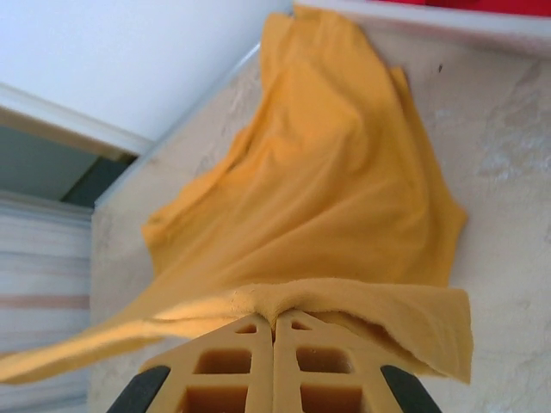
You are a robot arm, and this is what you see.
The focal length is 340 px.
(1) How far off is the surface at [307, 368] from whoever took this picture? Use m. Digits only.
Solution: 0.074
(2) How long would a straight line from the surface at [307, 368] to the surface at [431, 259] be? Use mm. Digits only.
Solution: 292
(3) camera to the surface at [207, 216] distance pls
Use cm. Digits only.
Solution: 59.5
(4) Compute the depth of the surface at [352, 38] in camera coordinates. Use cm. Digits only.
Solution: 45.0
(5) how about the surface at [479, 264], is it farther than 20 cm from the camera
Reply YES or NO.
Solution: YES
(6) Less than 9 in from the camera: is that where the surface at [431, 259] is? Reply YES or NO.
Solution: NO
